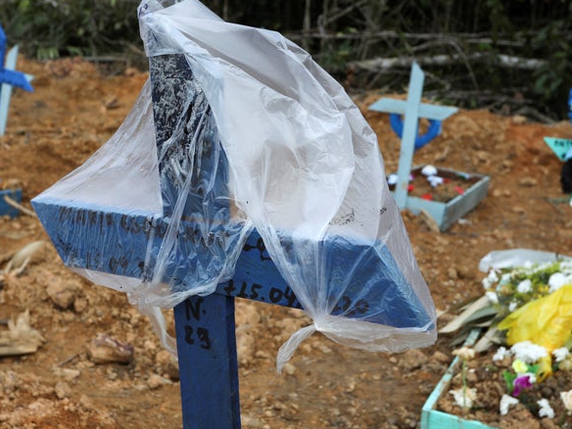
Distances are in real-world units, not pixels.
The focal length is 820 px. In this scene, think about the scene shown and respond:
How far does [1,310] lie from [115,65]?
5.45 meters

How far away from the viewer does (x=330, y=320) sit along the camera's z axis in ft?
4.89

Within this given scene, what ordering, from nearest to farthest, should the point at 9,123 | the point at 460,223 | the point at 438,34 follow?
1. the point at 460,223
2. the point at 9,123
3. the point at 438,34

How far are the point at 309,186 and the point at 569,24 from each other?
21.9 feet

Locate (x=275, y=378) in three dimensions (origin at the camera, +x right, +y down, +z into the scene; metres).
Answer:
(-0.04, 0.65, 3.28)

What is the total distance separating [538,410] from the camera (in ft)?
9.46

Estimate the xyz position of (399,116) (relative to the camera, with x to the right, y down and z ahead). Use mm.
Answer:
(760, -664, 5548)

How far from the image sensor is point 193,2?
1617mm

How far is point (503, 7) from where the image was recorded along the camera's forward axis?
27.8 ft

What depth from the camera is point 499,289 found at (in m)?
3.59

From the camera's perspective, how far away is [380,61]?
26.5ft

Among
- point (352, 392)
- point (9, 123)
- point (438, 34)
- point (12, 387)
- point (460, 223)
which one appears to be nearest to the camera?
point (12, 387)

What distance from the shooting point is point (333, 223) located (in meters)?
1.45

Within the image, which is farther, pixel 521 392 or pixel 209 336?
pixel 521 392

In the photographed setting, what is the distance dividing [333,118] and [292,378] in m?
1.90

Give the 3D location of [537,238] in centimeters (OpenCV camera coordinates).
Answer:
(152, 14, 505)

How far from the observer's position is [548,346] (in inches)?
124

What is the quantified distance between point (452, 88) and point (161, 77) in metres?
7.07

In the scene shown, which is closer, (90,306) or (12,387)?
(12,387)

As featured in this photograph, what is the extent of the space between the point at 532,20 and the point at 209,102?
7.75 meters

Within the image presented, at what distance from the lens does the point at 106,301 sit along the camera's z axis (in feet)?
12.0

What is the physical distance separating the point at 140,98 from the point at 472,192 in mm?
3888
